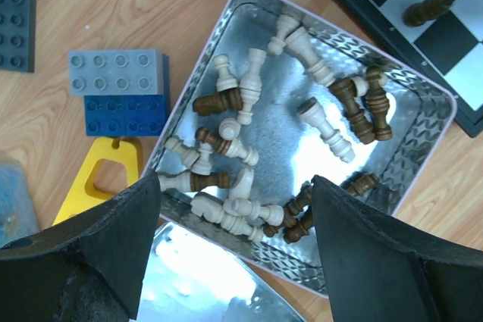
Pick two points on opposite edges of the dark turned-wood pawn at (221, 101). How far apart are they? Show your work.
Actual size ≈ 3.7 cm
Edges: (192, 107), (240, 98)
Size in the image = sqrt((240 - 192)^2 + (107 - 98)^2) = 49 px
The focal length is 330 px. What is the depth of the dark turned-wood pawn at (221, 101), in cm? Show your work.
Depth = focal length * actual size / size in the image = 330 * 3.7 / 49 = 24.9 cm
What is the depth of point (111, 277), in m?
0.09
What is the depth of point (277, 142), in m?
0.27
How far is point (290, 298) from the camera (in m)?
0.29
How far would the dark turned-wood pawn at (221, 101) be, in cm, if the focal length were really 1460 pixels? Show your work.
Depth = focal length * actual size / size in the image = 1460 * 3.7 / 49 = 110.2 cm
